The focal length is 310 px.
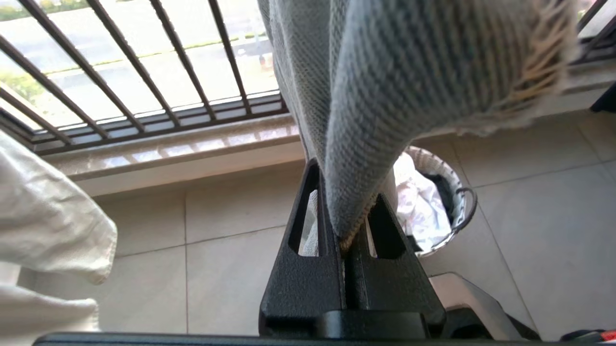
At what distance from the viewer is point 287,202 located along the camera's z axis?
1.444 m

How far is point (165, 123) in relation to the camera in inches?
52.79

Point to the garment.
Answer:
(385, 72)

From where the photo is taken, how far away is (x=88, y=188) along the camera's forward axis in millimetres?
1419

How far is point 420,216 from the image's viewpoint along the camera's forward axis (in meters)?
0.979

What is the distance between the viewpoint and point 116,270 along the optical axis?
4.409 ft
